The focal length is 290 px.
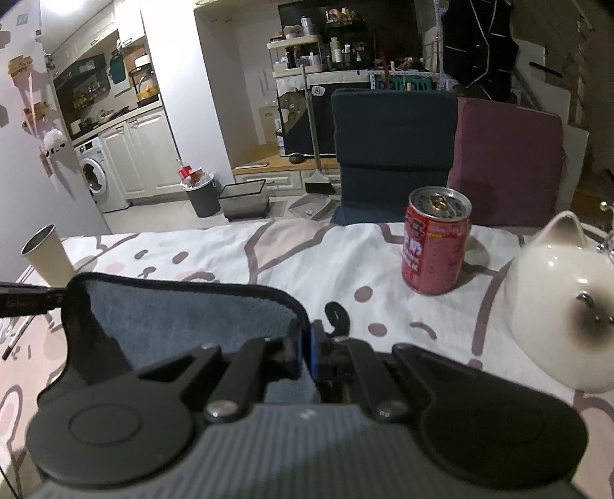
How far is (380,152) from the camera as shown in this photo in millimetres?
828

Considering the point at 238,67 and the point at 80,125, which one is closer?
the point at 238,67

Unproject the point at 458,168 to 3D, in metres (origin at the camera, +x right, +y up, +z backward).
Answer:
(0.794, 0.485, -1.287)

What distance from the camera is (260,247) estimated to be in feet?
1.176

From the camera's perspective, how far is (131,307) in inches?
7.63

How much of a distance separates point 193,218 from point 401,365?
7.086ft

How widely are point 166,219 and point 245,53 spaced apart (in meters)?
1.490

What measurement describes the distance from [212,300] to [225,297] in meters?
0.011

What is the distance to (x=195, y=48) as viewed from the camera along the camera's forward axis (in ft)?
4.452

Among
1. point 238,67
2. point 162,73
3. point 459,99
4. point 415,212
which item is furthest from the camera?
point 238,67

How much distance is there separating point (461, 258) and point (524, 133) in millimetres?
1516

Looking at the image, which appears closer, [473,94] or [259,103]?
[473,94]

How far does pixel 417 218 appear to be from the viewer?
0.751 ft

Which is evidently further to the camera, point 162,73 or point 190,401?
point 162,73

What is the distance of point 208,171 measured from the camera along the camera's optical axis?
199.2 cm

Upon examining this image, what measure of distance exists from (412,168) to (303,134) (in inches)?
44.80

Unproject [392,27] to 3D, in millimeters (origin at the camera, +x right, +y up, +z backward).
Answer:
(576, 1579, -1377)

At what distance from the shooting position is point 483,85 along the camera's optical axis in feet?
3.741

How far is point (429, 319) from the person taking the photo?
0.800ft

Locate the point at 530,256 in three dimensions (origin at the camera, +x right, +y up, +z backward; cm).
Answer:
(19.1, 0.4, -18.9)

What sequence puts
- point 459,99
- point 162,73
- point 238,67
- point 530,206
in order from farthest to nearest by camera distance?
point 238,67
point 162,73
point 530,206
point 459,99

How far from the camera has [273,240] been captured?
1.190 ft

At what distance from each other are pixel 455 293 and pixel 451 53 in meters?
1.547
